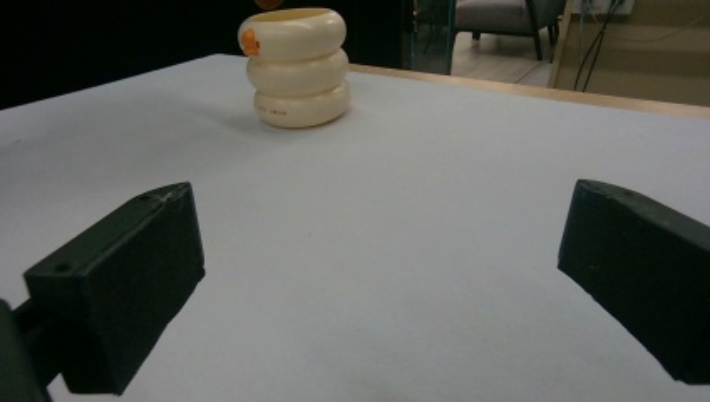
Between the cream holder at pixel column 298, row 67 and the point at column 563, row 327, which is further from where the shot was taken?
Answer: The cream holder at pixel column 298, row 67.
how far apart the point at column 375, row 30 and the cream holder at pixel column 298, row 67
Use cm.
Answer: 135.2 centimetres.
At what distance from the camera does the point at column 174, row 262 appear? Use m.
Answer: 0.077 metres.
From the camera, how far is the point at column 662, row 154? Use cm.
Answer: 27.7 centimetres.
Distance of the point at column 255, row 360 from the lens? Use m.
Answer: 0.161 metres.
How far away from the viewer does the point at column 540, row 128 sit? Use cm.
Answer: 33.3 centimetres.
